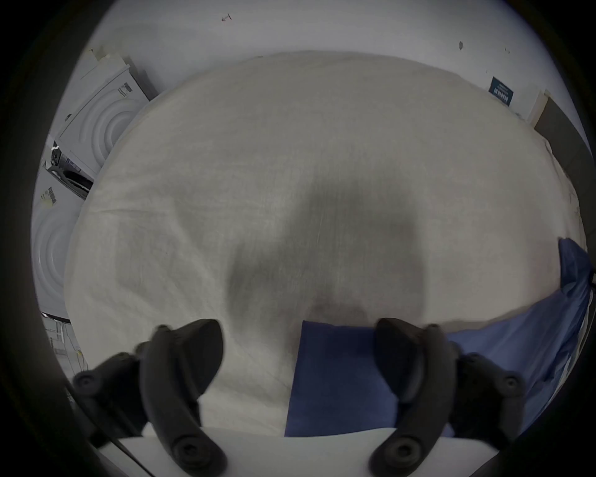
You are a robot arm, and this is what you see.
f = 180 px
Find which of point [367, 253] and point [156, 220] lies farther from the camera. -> Comparing point [156, 220] and point [367, 253], the more distant object is point [156, 220].
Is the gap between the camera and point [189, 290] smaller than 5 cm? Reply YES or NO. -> NO
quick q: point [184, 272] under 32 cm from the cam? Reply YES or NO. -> YES
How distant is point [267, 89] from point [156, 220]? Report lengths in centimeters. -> The real-world distance between point [156, 220] and point [267, 89] is approximately 27.8 cm.
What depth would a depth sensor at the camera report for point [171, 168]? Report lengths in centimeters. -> Measured from the camera, point [171, 168] is 19.1 cm away.
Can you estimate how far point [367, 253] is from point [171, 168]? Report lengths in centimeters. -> Taking depth into account, point [171, 168] and point [367, 253] are 26.2 cm apart.
